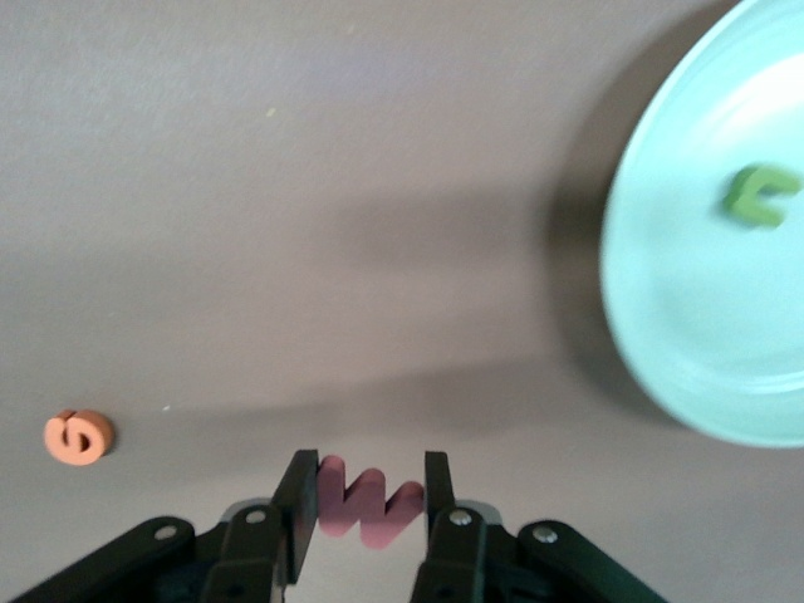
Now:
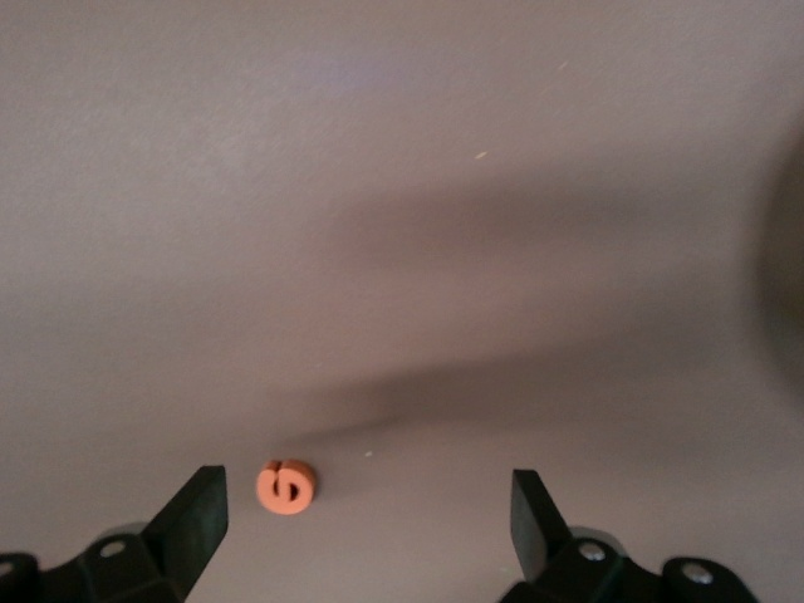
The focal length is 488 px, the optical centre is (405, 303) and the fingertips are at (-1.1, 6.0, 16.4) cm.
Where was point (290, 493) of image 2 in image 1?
[81, 445]
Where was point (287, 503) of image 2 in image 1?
[76, 453]
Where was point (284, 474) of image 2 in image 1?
[75, 423]
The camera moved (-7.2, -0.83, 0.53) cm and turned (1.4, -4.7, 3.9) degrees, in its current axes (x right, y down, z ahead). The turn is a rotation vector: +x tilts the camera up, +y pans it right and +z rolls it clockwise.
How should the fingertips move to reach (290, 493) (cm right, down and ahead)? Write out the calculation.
Match in image 1: (81, 445)
Lens distortion: small
With the camera's turn undone = (81, 445) rotated by (-1.4, 4.7, -3.9) degrees = (144, 470)
Disparity in x = 144 - 290 = -146 px
Pixels from centre = 144 - 405 = -261 px
Depth = (focal length × move right - pixels from centre × move ahead) / disparity = (488 × (-7.2) - (-261) × 0.53) / (-146) = (-3513.6 - (-138.33)) / (-146) = -3375.27 / (-146) = 23.1 cm
Right of the camera = (x - centre x) × depth / focal length = (290 - 405) × 23.1 / 488 = -5.4 cm
Down from the camera = (y - centre y) × depth / focal length = (493 - 303) × 23.1 / 488 = 9.0 cm
From the fingertips = (right, down, depth) - fingertips = (-5.4, 9.0, 23.1) - (-1.1, 6.0, 16.4) = (-4.3, 3.0, 6.7) cm
Between the fingers? no
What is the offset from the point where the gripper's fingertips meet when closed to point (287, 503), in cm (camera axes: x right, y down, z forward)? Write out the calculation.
Match in image 1: (76, 453)
Lens distortion: small
With the camera's turn undone = (76, 453) rotated by (-1.4, 4.7, -3.9) degrees = (140, 478)
Disparity in x = 140 - 287 = -147 px
Pixels from centre = 140 - 405 = -265 px
Depth = (focal length × move right - pixels from centre × move ahead) / disparity = (488 × (-7.2) - (-265) × 0.53) / (-147) = (-3513.6 - (-140.45)) / (-147) = -3373.15 / (-147) = 22.9 cm
Right of the camera = (x - centre x) × depth / focal length = (287 - 405) × 22.9 / 488 = -5.5 cm
Down from the camera = (y - centre y) × depth / focal length = (503 - 303) × 22.9 / 488 = 9.4 cm
From the fingertips = (right, down, depth) - fingertips = (-5.5, 9.4, 22.9) - (-1.1, 6.0, 16.4) = (-4.4, 3.4, 6.5) cm
Between the fingers? no
